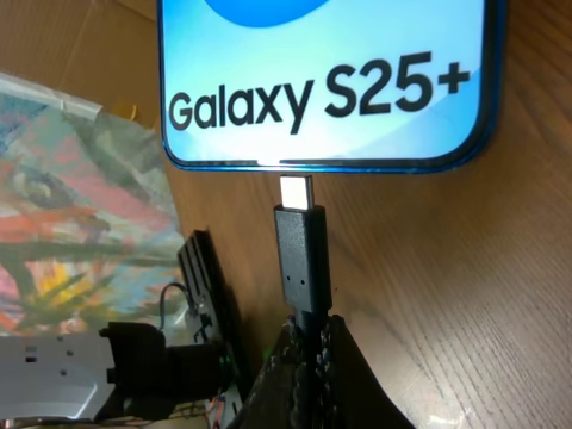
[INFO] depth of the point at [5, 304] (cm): 112.1
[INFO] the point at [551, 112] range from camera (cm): 27.2
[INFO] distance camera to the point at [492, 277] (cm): 28.4
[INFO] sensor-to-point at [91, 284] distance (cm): 118.9
